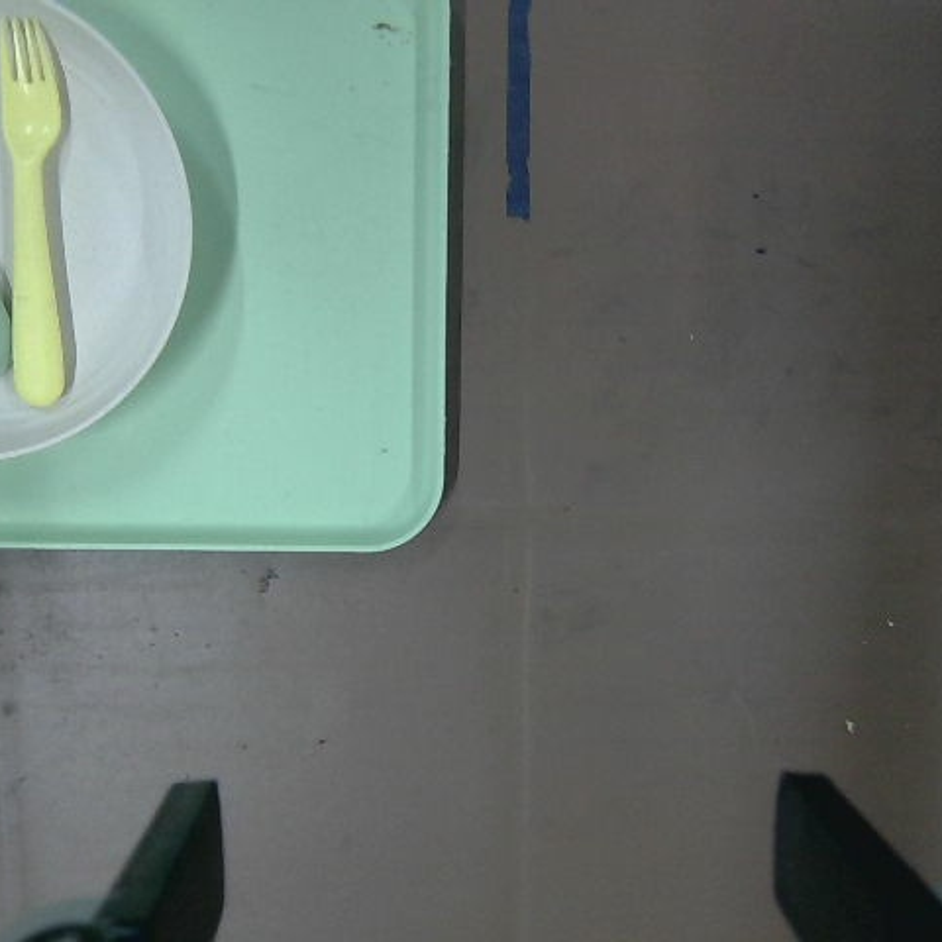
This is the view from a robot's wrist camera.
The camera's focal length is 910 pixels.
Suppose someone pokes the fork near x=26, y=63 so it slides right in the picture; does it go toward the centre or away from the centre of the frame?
toward the centre
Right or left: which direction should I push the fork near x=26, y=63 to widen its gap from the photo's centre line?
left
